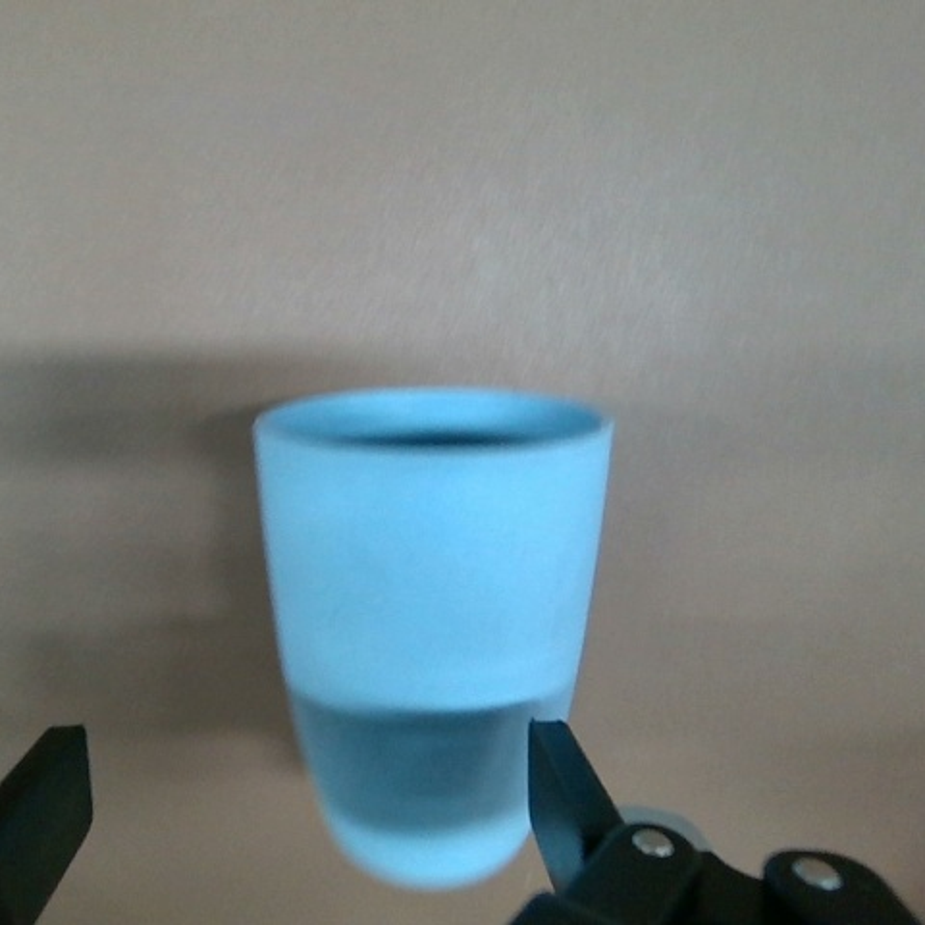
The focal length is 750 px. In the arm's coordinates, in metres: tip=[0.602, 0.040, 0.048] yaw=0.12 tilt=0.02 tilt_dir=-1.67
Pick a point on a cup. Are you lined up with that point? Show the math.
Cup: at (432, 581)
Going straight down, the gripper lands at: (310, 737)
Offset right in the picture ~ 0.023 m
Offset up in the picture ~ 0.045 m
Picture right, in the arm's axes = (cos(yaw), sin(yaw)) = (cos(0.12), sin(0.12)) = (0.993, 0.120)
Picture up, in the arm's axes = (-sin(yaw), cos(yaw)) = (-0.120, 0.993)
Move = offset right * picture right + offset up * picture up = 0.023 * (0.993, 0.120) + 0.045 * (-0.120, 0.993) = (0.017, 0.047) m
New position = tip + move = (0.602, 0.040) + (0.017, 0.047) = (0.619, 0.087) m
Distance to move = sqrt(0.017**2 + 0.047**2) = 0.050 m
Lined up (within 0.02 m)? 0.050 >= 0.02, so no
